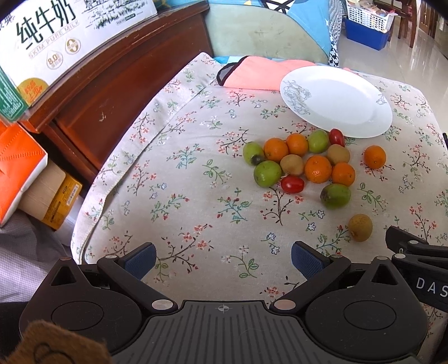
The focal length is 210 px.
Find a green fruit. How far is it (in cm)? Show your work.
Position in the image: (268, 172)
Opposite edges: (256, 182), (278, 164)
Span in pixels = sqrt((278 - 256)^2 + (182 - 164)^2) = 28 px
Actual span ≈ 3.3 cm
Distance from the camera = focal length * actual span / span in pixels = 210 * 3.3 / 28 = 24.8 cm
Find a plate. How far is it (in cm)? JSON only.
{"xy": [330, 97], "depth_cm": 30.1}
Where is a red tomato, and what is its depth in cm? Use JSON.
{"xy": [291, 183], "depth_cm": 22.4}
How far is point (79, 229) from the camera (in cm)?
26.1
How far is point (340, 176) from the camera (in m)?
0.209
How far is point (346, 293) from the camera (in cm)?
6.0
